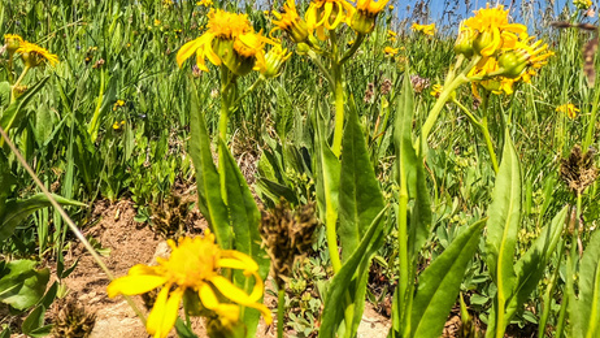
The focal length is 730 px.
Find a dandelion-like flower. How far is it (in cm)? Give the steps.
Location: (192, 285)
Edges: (111, 295), (260, 277)
Apparent size = √((260 - 111)² + (295 - 277)²) = 150 px
Real size ≈ 4.0 cm
Depth = focal length × real size / apparent size = 730 × 4.0 / 150 = 19.5 cm
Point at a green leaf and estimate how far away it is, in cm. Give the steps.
Location: (412, 172)
Edges: (404, 76), (416, 259)
Apparent size = √((416 - 404)² + (259 - 76)²) = 183 px
Real size ≈ 7.1 cm
Depth = focal length × real size / apparent size = 730 × 7.1 / 183 = 28.3 cm
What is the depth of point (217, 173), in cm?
26.7
